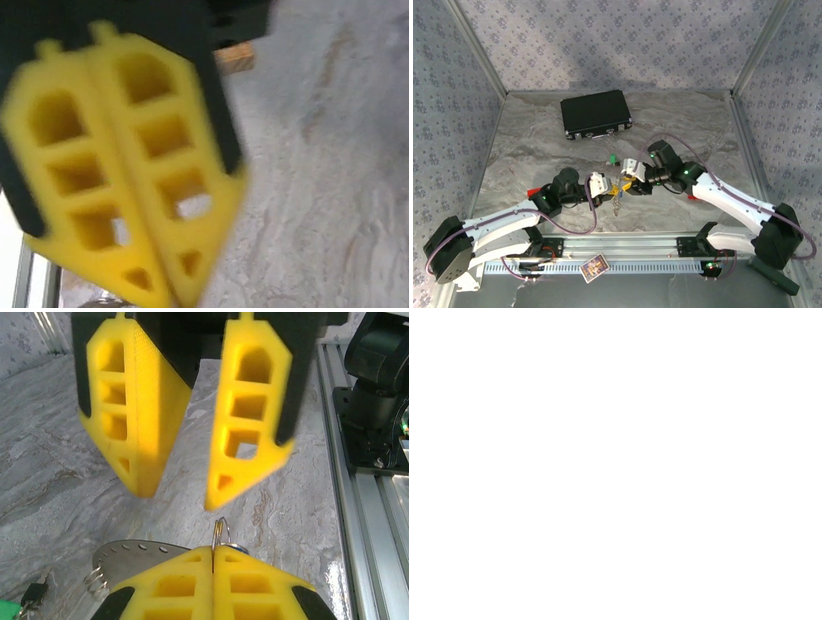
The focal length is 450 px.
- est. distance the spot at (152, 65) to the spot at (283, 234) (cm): 20.3
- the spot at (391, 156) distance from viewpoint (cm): 29.7
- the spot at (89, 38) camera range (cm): 9.4
